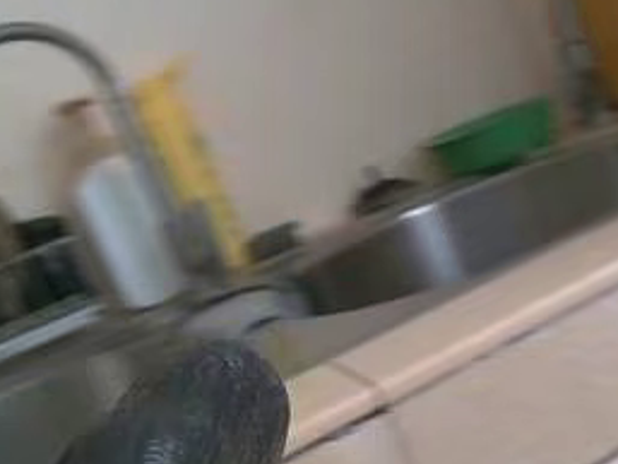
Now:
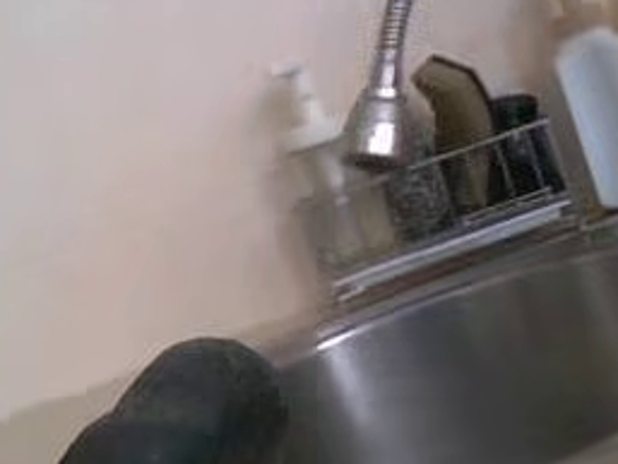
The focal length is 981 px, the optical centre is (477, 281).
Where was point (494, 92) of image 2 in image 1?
[20, 216]
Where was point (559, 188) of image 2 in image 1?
[93, 294]
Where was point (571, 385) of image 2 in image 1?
out of view
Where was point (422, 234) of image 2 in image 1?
out of view
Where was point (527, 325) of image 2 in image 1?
[67, 416]
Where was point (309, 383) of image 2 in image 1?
out of view
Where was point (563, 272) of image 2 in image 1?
[95, 366]
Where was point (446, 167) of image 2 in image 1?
out of view
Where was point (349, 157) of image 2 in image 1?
out of view
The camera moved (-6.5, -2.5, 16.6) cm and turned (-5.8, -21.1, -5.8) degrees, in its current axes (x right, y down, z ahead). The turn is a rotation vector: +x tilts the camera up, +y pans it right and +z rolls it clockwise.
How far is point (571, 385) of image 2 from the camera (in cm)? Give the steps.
Match in image 1: out of view, so can't triangulate
Depth ≈ 68.6 cm
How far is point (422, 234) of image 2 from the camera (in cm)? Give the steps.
Match in image 1: out of view, so can't triangulate
Depth ≈ 73.6 cm
